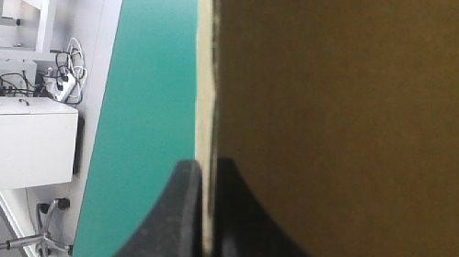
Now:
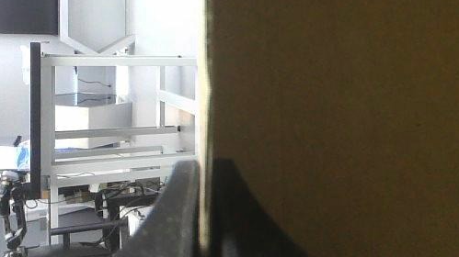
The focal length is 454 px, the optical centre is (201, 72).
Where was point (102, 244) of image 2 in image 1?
out of view
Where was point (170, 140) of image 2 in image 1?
[6, 33]
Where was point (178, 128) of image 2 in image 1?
[18, 22]
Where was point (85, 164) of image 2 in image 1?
out of view
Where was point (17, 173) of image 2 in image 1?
out of view
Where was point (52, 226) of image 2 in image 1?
out of view
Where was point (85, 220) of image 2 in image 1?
out of view
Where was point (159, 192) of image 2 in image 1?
out of view
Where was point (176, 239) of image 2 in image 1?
on the gripper
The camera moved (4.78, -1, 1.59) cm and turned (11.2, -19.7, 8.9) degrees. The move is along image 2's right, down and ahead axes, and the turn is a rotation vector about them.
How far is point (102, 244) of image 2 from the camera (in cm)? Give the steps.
In image 1: out of view, so can't triangulate
Depth ≈ 239.6 cm
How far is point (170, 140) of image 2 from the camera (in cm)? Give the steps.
In image 1: (6, 33)
Lens distortion: small
Without the rotation = (6, 33) rotated by (-11.2, 19.7, -8.9) degrees = (175, 139)
Disparity in x = 175 - 170 = 5 px, too small to triangulate
Depth ≈ 348.7 cm
